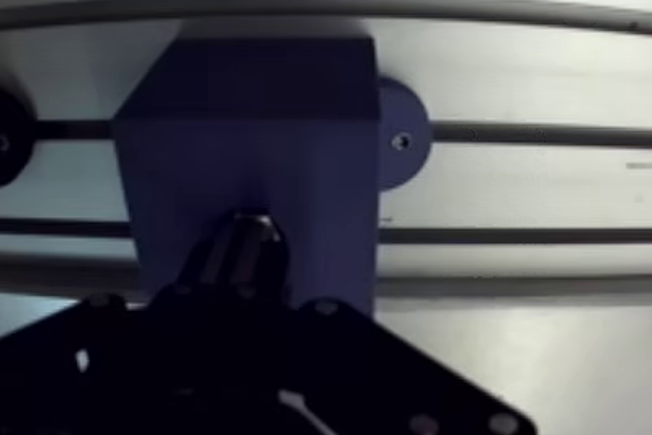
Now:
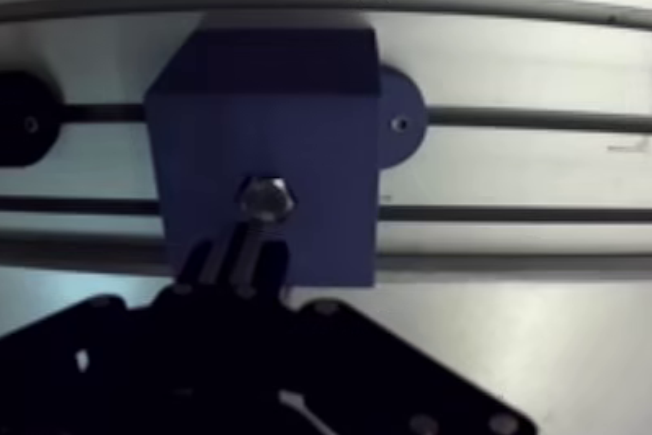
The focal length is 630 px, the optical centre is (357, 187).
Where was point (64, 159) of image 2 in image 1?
[39, 179]
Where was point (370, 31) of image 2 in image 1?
[368, 41]
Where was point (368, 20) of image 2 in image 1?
[366, 27]
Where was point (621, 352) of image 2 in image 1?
[635, 376]
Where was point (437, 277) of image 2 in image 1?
[441, 303]
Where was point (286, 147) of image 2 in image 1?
[277, 171]
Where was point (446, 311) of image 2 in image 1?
[451, 339]
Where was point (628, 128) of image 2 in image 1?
[648, 143]
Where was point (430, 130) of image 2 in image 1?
[435, 147]
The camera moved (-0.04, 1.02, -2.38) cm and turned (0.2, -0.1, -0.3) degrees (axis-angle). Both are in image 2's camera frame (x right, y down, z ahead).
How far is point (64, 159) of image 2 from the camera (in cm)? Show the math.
Match in image 1: (39, 179)
Lens distortion: too large to triangulate
Depth ≈ 27.6 cm
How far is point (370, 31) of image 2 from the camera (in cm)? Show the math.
Match in image 1: (368, 41)
Lens distortion: small
Corrected for the turn = (368, 41) rotated by (-0.2, 0.1, 0.3) degrees = (370, 43)
Disparity in y = 43 - 31 = 12 px
Pixels from centre = 43 - 187 = -144 px
Depth = (focal length · move down - pixels from centre · move ahead) / disparity = (630 · 1.02 - (-144) · (-2.38)) / 12 = (642.6 - 342.72) / 12 = 299.88 / 12 = 25.0 cm
